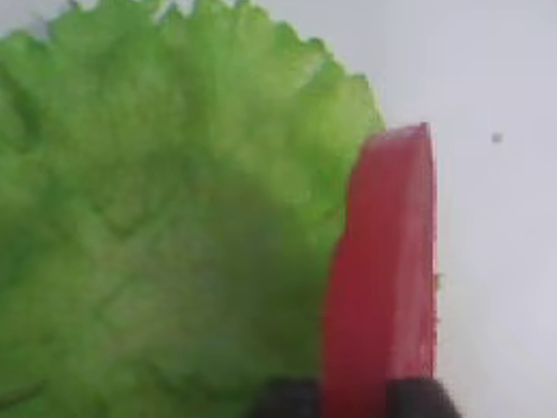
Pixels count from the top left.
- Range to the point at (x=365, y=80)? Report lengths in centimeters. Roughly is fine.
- Around 23 cm
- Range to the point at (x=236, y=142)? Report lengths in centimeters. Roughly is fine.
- Around 22 cm
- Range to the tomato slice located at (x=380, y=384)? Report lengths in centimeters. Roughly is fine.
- Around 11 cm
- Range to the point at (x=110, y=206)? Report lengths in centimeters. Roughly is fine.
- Around 22 cm
